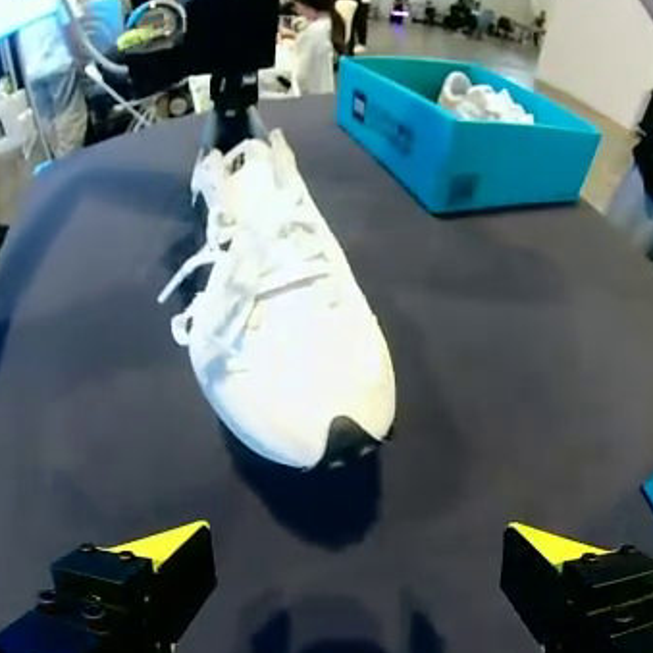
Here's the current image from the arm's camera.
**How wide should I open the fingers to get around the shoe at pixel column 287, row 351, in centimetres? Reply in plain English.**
The real-world width of the shoe at pixel column 287, row 351 is close to 9.5 centimetres.

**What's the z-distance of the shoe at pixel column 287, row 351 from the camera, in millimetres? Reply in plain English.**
The shoe at pixel column 287, row 351 lies at roughly 177 millimetres from the camera.

